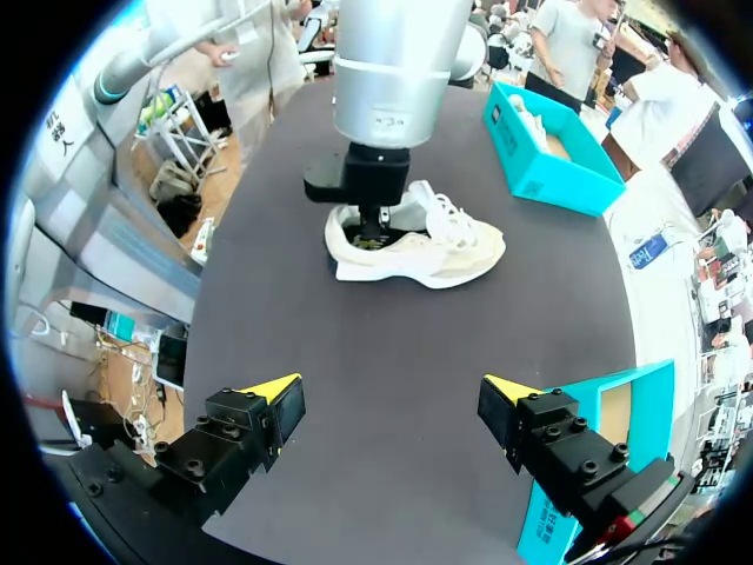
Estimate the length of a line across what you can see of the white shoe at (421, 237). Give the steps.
True span ≈ 22.3 cm
Edge pixels: (337, 264), (476, 221)
Apparent span = √((476 − 337)² + (264 − 221)²) = 145 px
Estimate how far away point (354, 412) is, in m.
0.331
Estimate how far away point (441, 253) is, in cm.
33.9
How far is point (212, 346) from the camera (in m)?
0.348
